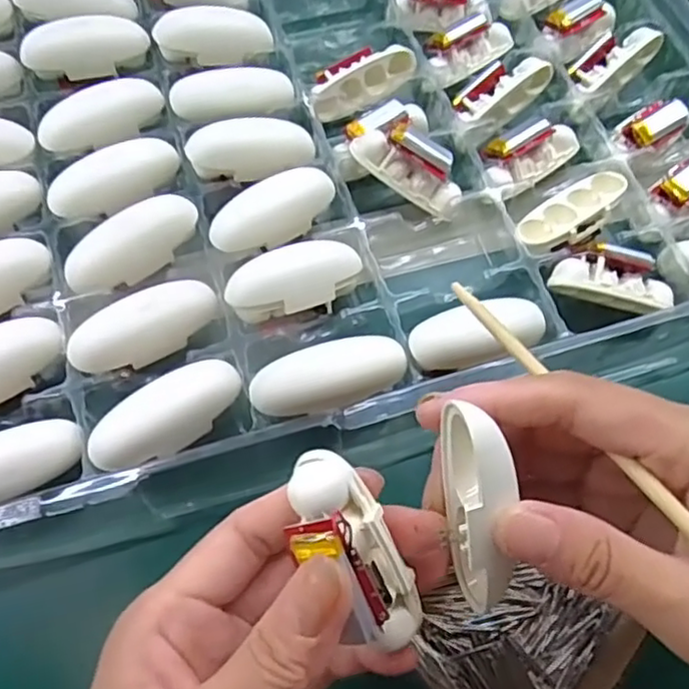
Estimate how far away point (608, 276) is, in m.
0.30
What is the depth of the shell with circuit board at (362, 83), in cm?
37.3
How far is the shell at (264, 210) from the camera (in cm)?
31.9
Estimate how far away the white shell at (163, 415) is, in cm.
27.7
